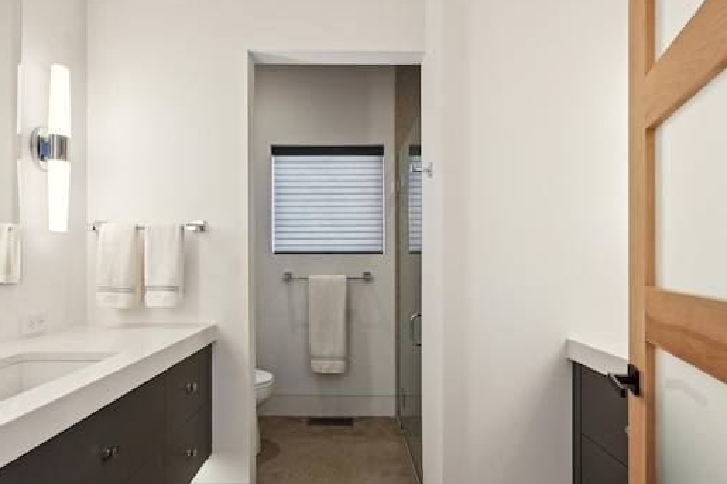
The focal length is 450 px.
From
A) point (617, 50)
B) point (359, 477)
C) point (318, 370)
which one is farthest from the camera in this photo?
point (318, 370)

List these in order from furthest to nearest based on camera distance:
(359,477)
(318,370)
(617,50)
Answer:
(318,370) → (359,477) → (617,50)

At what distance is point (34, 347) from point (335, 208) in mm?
2190

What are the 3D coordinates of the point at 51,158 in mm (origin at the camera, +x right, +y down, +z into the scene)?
(-1214, -323, 1689)

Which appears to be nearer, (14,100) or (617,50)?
(14,100)

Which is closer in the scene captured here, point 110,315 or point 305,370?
point 110,315

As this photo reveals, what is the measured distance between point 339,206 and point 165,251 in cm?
159

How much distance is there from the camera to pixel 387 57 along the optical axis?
7.11 ft

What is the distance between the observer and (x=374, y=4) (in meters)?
2.13

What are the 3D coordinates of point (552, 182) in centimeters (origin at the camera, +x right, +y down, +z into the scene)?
(74, -23, 184)

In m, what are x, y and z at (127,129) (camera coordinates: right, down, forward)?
(-1.10, -0.52, 2.04)

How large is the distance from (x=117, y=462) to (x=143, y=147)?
4.69 feet

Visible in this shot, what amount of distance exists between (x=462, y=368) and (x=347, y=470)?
3.58ft

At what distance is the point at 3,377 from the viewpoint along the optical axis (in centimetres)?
127

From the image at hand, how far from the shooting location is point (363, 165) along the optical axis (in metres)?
3.34

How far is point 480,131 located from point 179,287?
143 centimetres

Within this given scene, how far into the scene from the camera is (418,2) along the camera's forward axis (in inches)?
84.5

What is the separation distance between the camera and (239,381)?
6.65 ft

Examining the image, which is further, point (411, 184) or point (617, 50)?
point (411, 184)

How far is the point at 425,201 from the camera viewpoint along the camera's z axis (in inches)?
83.8

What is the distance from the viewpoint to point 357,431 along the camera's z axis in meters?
2.99

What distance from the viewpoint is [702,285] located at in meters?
0.76

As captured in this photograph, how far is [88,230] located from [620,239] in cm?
229
